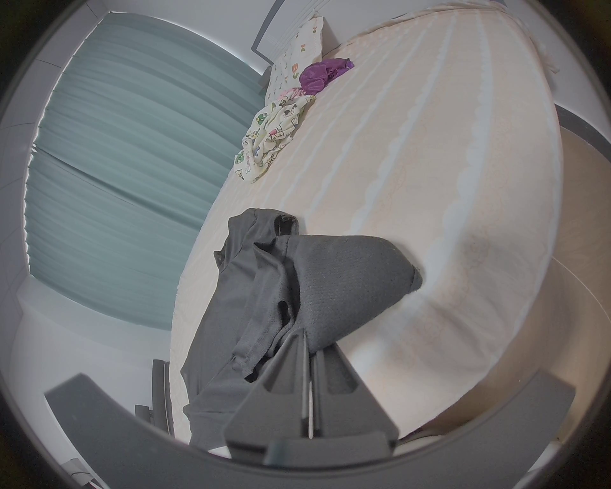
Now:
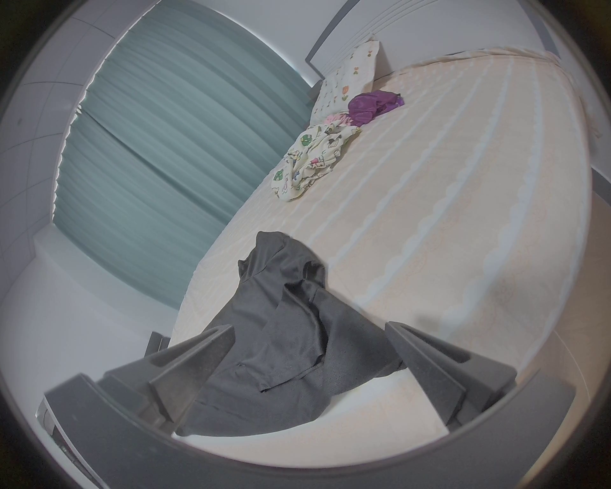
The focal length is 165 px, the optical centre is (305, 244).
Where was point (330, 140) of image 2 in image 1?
[286, 112]
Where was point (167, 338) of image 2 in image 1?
[167, 362]
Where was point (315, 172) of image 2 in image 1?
[276, 144]
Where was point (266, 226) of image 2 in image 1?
[237, 211]
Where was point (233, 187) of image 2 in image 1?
[199, 192]
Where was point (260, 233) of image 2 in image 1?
[231, 219]
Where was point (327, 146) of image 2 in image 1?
[283, 116]
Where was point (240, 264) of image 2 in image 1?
[217, 254]
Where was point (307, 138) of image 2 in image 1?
[263, 116]
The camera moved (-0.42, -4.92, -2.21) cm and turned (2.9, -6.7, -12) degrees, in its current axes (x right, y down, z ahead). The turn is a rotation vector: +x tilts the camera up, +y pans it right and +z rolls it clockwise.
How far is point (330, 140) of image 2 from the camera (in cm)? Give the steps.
Match in image 1: (286, 112)
Lens distortion: too large to triangulate
Depth by eye ≈ 41.3 cm
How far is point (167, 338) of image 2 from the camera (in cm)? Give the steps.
Match in image 1: (167, 362)
Lens distortion: too large to triangulate
Depth by eye ≈ 163.3 cm
